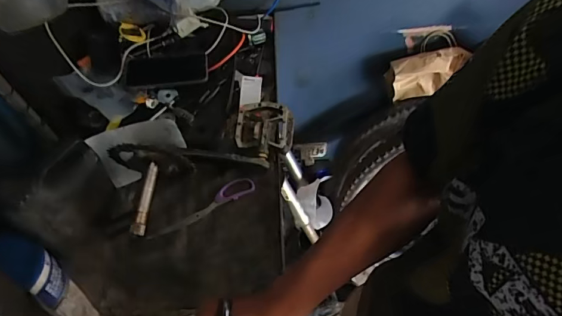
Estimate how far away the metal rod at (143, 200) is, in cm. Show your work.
Edge pixels: (154, 162), (136, 235)
Physical size across the view ≈ 11.9 cm
Size in the image = √((154 - 136)² + (235 - 162)²) = 75 px
Focal length ≈ 410 px
Distance = focal length × physical size / size in the image = 410 × 11.9 / 75 = 65.1 cm
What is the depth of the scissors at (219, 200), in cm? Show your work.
Edge pixels: (145, 237), (253, 180)
Physical size across the view ≈ 20.7 cm
Size in the image = √((253 - 145)² + (237 - 180)²) = 122 px
Distance = focal length × physical size / size in the image = 410 × 20.7 / 122 = 69.6 cm
